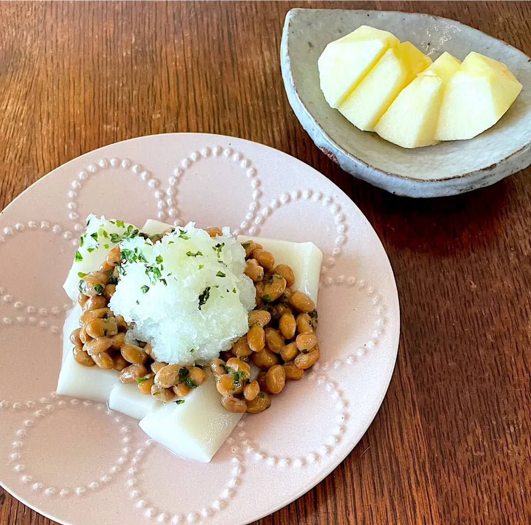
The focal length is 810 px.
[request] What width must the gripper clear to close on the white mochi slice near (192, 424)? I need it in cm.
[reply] 4.5 cm or so.
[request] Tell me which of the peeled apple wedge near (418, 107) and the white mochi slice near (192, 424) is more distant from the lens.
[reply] Looks like the peeled apple wedge.
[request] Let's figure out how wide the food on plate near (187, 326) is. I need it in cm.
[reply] It's about 12.4 cm across.
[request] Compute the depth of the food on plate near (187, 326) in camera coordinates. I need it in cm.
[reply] Around 39.2 cm.
